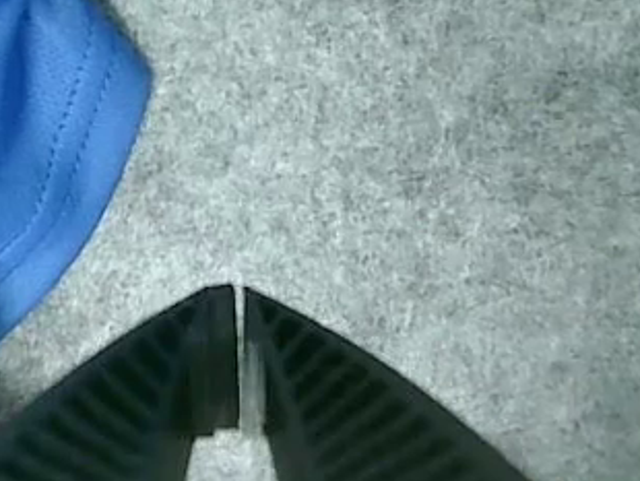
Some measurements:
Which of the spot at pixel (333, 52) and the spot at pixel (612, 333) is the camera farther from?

The spot at pixel (612, 333).

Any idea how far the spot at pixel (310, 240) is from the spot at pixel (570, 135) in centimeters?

6.4 centimeters.

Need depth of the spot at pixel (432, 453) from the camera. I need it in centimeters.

9.7 centimeters.

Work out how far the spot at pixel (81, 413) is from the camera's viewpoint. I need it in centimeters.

10.3 centimeters.

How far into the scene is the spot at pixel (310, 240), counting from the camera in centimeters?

21.8 centimeters.

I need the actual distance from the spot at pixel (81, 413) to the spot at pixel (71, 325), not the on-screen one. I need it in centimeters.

12.7 centimeters.

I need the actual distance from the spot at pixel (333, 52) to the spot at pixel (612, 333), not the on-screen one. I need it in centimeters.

9.7 centimeters.

